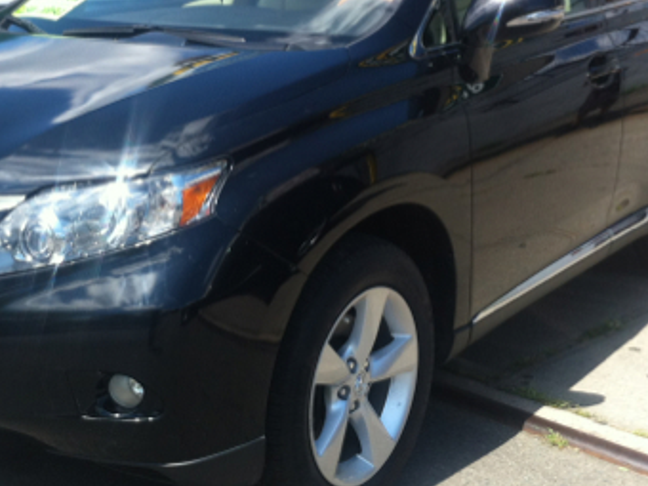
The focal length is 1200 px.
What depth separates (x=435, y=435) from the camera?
399 centimetres

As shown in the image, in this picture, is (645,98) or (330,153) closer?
(330,153)

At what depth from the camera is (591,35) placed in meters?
4.35

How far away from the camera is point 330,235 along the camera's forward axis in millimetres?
2992

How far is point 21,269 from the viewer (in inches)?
107

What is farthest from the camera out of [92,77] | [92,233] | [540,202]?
[540,202]

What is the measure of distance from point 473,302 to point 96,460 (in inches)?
54.7

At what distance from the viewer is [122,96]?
3.05 meters

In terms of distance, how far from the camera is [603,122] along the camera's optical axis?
14.4 feet

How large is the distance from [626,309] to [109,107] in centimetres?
300

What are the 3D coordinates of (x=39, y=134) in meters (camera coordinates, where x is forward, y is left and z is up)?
(2.91, 0.70, 0.27)

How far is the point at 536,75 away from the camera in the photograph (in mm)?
3960

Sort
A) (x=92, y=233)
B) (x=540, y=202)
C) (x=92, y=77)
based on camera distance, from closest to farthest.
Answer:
(x=92, y=233), (x=92, y=77), (x=540, y=202)

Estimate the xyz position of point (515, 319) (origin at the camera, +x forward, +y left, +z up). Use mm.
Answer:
(5110, -794, -314)

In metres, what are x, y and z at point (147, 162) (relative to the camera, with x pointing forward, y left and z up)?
(2.80, 0.42, 0.19)

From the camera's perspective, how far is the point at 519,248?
398 cm

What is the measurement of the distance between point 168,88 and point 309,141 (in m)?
0.40

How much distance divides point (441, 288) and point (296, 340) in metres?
0.80

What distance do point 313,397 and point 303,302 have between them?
28 centimetres

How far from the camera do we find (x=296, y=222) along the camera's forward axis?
2.90 metres

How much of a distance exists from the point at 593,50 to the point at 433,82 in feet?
3.53

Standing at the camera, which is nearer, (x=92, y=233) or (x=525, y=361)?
(x=92, y=233)

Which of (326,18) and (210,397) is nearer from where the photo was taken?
(210,397)
